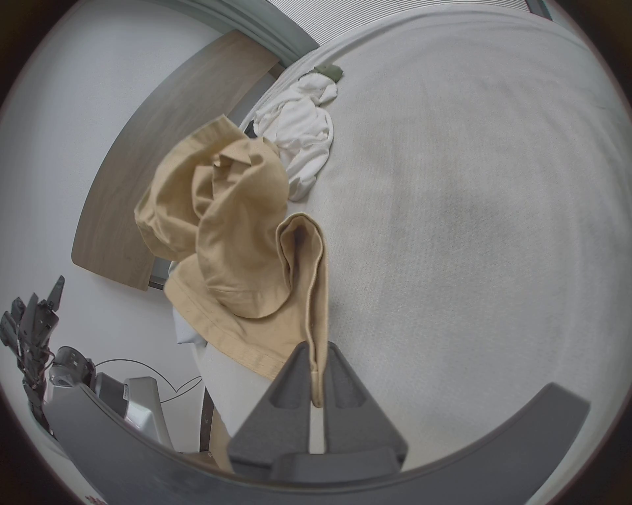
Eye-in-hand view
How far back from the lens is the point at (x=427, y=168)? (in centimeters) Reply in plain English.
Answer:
The distance between the lens and the point at (x=427, y=168) is 10 cm.
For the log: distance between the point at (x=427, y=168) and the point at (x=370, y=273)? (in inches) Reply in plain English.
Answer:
In the real scene, the point at (x=427, y=168) and the point at (x=370, y=273) are separated by 3 in, point to point.
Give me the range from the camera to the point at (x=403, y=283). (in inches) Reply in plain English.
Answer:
Seen from the camera, the point at (x=403, y=283) lies at a depth of 3 in.
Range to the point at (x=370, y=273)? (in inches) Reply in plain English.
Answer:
In this image, the depth of the point at (x=370, y=273) is roughly 4 in.
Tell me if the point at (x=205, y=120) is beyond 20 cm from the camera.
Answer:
Yes
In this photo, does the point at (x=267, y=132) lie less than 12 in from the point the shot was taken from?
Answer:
Yes
